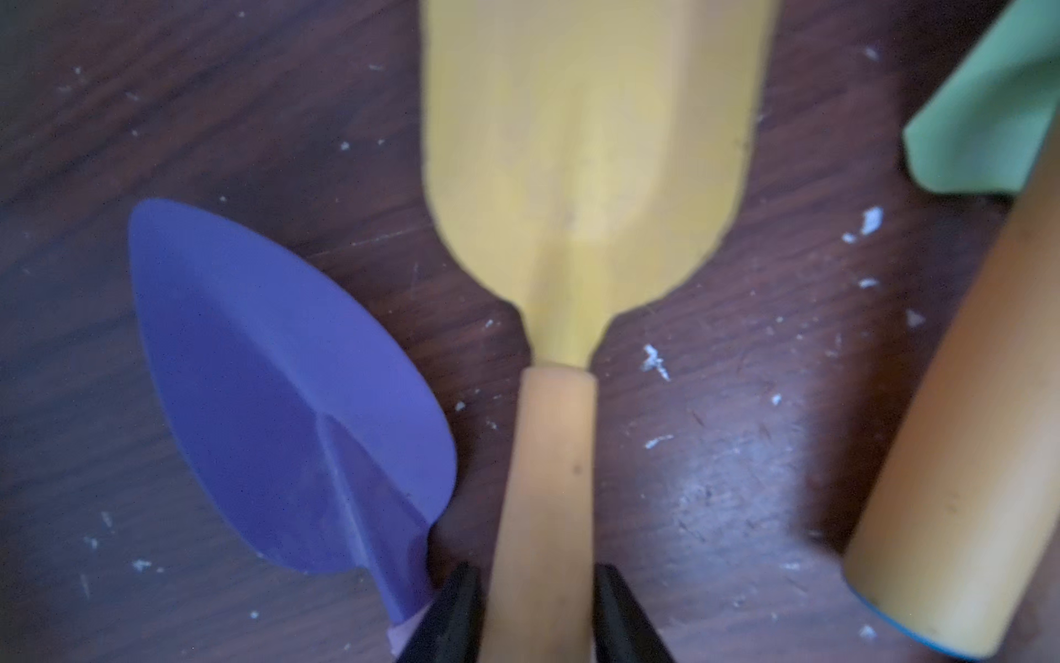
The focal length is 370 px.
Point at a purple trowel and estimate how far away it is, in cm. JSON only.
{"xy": [307, 420], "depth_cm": 10.7}
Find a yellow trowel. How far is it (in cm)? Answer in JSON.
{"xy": [591, 104], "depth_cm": 8.5}
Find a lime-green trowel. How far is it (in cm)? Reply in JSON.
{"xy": [962, 512], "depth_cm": 7.4}
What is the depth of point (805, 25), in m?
0.086
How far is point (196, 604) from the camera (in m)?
0.122
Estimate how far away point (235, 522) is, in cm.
10.5
